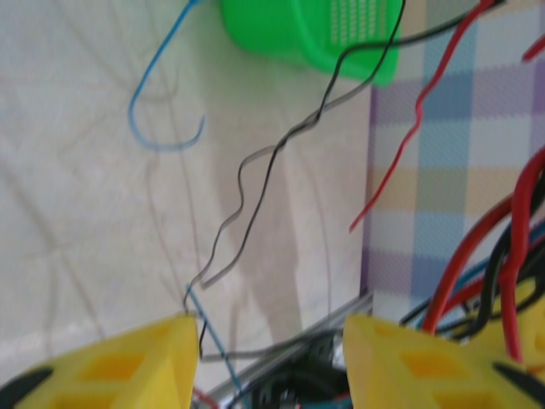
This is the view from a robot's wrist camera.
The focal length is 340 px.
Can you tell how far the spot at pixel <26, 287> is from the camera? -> The depth of the spot at pixel <26, 287> is 0.194 meters.
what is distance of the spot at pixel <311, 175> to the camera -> The spot at pixel <311, 175> sits 0.464 meters from the camera.
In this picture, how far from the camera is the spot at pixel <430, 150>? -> In camera coordinates, the spot at pixel <430, 150> has a depth of 0.647 meters.
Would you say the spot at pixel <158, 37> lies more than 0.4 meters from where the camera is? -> no
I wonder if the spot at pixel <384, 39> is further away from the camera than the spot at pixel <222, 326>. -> yes
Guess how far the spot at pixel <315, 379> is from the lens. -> The range from the camera to the spot at pixel <315, 379> is 0.416 meters.
